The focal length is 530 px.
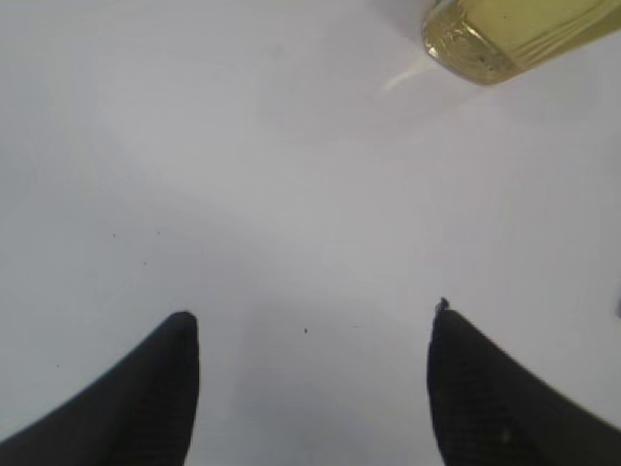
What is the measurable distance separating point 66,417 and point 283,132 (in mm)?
227

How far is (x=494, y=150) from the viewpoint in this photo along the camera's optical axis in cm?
30.9

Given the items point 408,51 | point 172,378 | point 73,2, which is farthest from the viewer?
point 408,51

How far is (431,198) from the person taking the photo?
0.994ft

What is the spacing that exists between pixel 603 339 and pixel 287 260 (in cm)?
19.4

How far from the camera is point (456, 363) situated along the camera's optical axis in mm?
102

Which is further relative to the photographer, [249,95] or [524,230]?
[524,230]

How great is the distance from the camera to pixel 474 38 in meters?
0.27

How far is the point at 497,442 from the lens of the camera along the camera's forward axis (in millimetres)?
85

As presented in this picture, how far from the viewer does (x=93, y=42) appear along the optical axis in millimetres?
272

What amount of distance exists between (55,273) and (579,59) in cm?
31.9

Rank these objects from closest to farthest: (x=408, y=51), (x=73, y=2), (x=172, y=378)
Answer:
(x=172, y=378) → (x=73, y=2) → (x=408, y=51)

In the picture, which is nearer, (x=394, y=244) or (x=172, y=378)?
(x=172, y=378)

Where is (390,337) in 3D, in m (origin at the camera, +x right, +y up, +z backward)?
(0.045, -0.058, -0.301)

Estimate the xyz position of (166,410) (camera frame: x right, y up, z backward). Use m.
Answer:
(-0.026, -0.032, -0.097)

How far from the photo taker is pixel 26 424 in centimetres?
27.3

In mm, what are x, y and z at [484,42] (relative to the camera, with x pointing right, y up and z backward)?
(88, 97, -267)

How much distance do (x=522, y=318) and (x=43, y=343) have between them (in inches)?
10.32

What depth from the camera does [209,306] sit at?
285 mm

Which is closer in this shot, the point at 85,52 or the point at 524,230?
the point at 85,52

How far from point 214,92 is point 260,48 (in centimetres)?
3.5

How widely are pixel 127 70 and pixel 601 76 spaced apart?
10.77 inches

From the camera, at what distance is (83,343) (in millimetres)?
276
